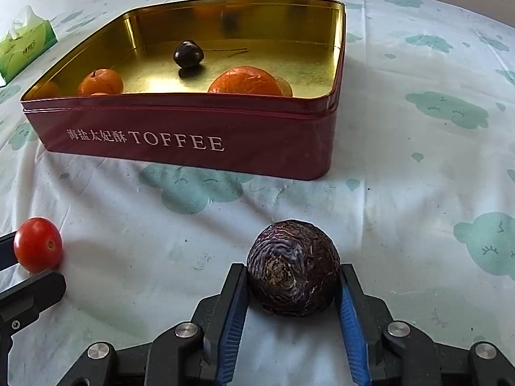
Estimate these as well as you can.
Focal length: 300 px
<question>Left or right: which way does the wrinkled dark purple passion fruit seen at (293, 265) travel to reach the tomato seen at (38, 244) in this shot?
[A] right
[B] left</question>
<answer>[B] left</answer>
<question>With an aperture of 7.5 cm, is the gripper too narrow for the wrinkled dark purple passion fruit seen at (293, 265)?
[A] No
[B] Yes</question>
<answer>[A] No</answer>
